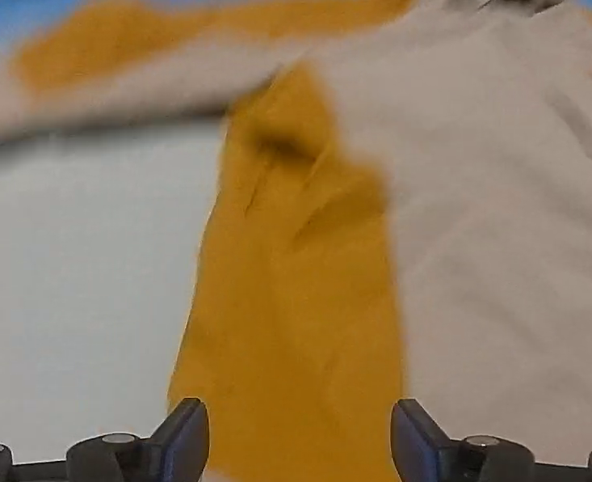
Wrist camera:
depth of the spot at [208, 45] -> approx. 519 mm
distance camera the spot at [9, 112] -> approx. 481 mm
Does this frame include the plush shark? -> nope
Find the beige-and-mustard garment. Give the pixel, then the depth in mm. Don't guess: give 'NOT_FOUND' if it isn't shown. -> [563, 226], 358 mm
